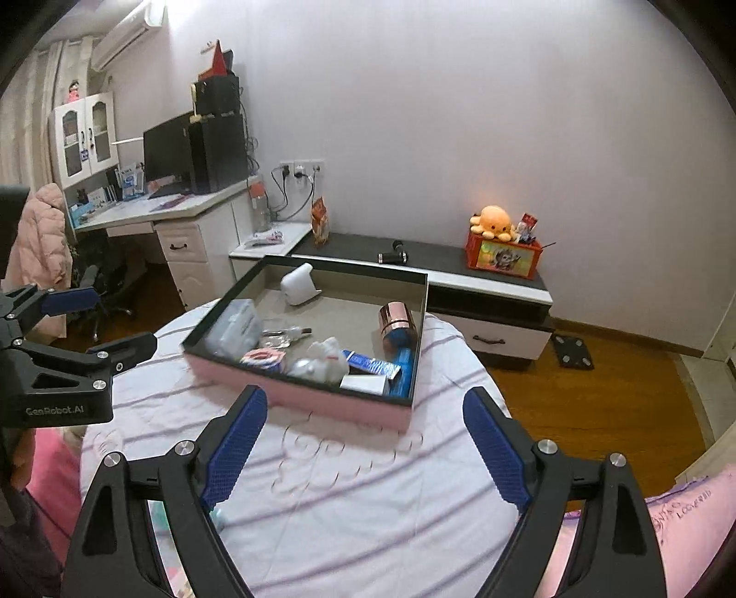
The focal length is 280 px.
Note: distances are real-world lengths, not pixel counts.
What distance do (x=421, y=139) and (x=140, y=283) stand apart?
236.2cm

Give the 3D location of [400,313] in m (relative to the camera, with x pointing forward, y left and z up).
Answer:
(0.361, -0.048, 0.002)

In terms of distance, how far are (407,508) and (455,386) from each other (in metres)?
0.16

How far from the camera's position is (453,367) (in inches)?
13.55

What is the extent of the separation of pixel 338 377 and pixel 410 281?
0.20 m

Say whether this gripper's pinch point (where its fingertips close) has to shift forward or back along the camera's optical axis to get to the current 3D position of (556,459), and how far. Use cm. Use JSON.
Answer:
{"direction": "back", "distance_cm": 6.8}

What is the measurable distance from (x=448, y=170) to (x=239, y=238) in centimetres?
105.1

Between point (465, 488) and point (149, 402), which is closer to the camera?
point (465, 488)

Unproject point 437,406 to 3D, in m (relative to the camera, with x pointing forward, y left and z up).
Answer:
(0.300, -0.084, -0.103)

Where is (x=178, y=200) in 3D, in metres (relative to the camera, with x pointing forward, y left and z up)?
(1.066, 0.883, 0.547)

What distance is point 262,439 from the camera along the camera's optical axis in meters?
0.27

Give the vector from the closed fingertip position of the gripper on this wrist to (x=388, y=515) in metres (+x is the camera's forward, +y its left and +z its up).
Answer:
(0.078, -0.021, -0.142)

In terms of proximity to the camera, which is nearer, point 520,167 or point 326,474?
point 326,474

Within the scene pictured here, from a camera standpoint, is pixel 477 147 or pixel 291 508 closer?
pixel 291 508

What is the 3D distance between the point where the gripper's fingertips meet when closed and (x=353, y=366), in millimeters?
192

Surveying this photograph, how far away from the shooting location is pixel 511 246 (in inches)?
41.91

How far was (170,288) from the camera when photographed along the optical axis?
1787 mm

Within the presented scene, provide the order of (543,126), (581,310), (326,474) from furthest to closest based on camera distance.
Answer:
1. (581,310)
2. (543,126)
3. (326,474)

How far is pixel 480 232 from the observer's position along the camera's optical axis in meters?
1.08

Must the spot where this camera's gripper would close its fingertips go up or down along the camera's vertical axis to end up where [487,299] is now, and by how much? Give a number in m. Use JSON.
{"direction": "up", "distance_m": 0.101}

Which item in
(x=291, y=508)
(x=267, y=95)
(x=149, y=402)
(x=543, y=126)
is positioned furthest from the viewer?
(x=267, y=95)

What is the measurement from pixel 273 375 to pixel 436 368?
0.20 meters

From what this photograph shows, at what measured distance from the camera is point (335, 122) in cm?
109.9

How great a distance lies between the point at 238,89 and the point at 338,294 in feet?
4.29

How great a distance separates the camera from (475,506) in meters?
0.21

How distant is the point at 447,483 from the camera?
0.23m

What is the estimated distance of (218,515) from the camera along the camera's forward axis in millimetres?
193
